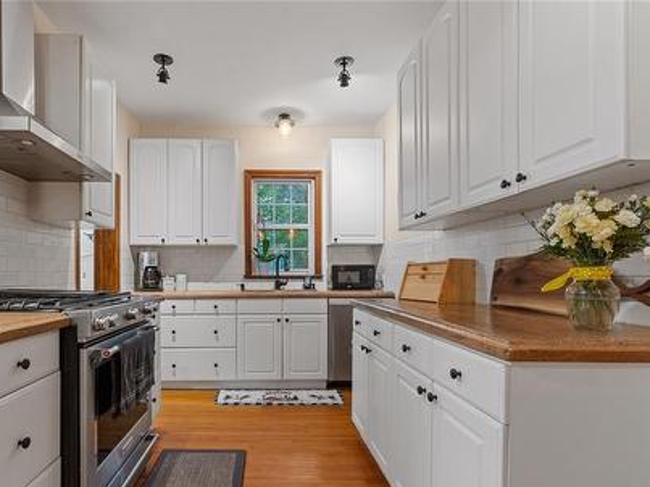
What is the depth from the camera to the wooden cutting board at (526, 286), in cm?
195.6
